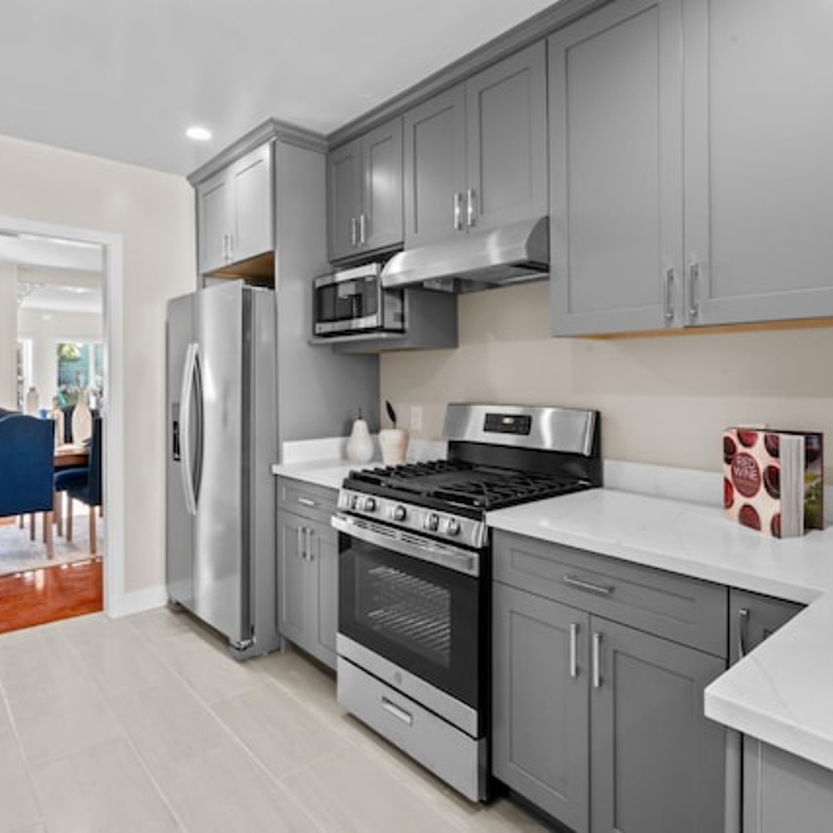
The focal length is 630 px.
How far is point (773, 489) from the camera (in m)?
1.65
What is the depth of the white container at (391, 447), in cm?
301.6
